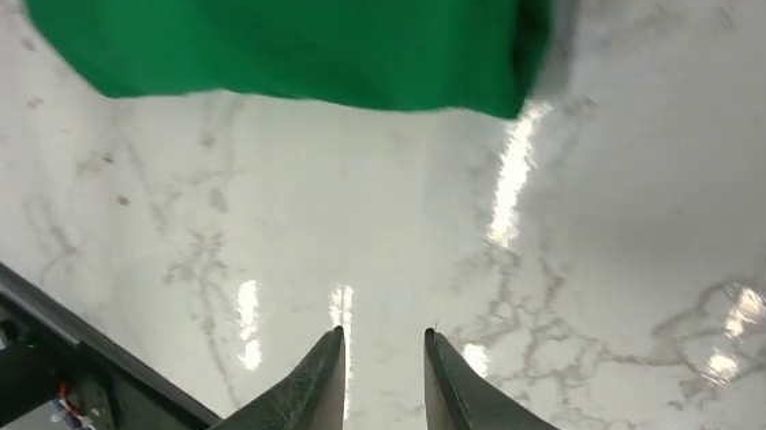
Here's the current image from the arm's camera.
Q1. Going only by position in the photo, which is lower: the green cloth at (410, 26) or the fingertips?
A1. In the photo, the fingertips appear lower than the green cloth at (410, 26).

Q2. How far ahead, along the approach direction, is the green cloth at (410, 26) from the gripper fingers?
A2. 7.1 cm forward.

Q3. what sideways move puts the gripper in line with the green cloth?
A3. Around 0.8 cm right.

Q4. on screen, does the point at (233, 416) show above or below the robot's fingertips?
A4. In the frame, the point at (233, 416) is below the robot's fingertips.

